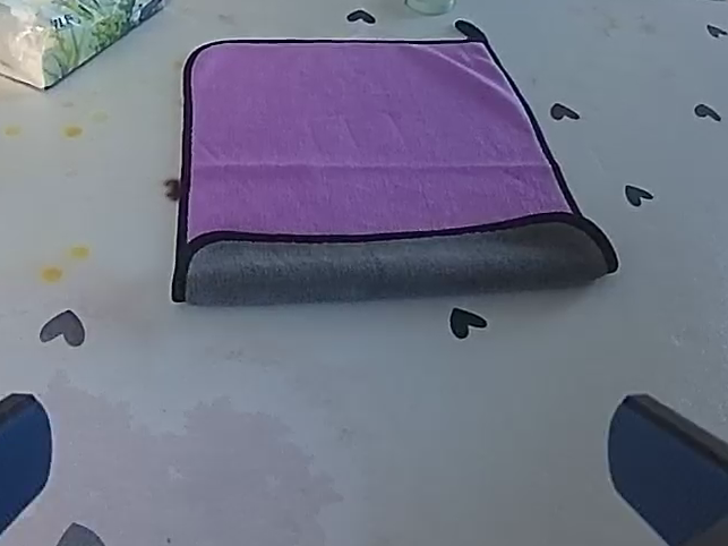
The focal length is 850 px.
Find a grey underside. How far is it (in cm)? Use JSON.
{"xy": [536, 256], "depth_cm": 56.9}
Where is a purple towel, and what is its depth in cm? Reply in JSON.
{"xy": [341, 169], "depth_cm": 64.2}
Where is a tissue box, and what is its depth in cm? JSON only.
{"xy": [45, 26], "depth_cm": 66.1}
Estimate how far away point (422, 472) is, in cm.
45.5
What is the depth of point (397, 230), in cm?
59.2
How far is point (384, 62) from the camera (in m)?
0.762
